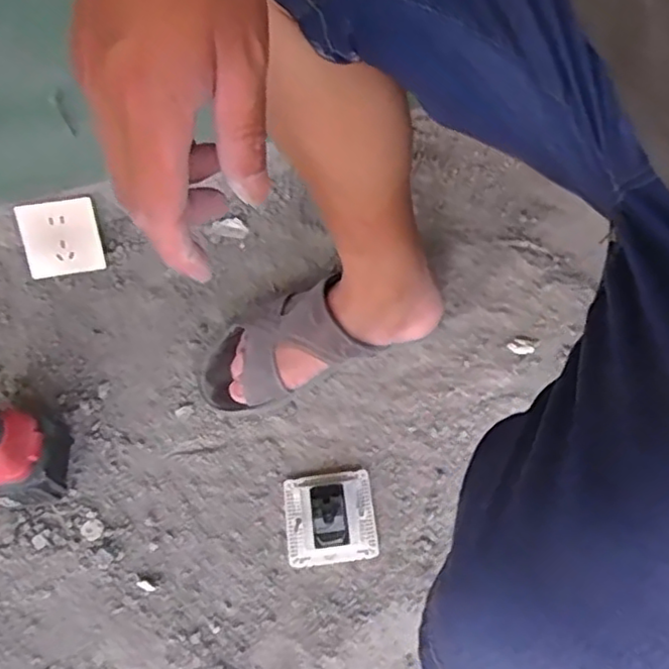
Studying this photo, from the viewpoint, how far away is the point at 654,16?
248 millimetres

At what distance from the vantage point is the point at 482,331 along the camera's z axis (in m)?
0.725

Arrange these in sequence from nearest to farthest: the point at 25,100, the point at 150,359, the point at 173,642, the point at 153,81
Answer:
1. the point at 153,81
2. the point at 173,642
3. the point at 150,359
4. the point at 25,100

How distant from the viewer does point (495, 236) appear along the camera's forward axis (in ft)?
2.570

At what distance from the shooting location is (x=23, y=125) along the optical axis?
88.2 centimetres

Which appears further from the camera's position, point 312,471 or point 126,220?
point 126,220

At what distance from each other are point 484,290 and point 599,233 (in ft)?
0.547

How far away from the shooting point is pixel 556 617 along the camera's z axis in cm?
23.6

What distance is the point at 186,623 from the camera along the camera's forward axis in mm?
594

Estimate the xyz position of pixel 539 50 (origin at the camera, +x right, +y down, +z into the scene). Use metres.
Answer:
(0.120, -0.166, 0.394)

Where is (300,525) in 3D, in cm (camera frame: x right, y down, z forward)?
(-3.2, 17.6, 61.9)

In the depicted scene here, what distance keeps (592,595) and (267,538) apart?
432 millimetres

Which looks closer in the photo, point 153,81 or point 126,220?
point 153,81

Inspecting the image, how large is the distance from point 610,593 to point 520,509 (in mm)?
45

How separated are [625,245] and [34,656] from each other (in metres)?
0.577

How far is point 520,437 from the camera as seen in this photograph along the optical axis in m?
0.313

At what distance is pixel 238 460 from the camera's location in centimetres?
66.6

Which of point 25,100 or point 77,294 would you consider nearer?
point 77,294

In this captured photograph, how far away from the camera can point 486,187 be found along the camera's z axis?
826 mm

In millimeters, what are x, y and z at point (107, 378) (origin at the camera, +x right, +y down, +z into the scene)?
(-243, 47, 718)

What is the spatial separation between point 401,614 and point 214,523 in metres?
0.191

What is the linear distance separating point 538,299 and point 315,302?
0.257 metres

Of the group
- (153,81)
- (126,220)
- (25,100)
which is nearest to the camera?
(153,81)
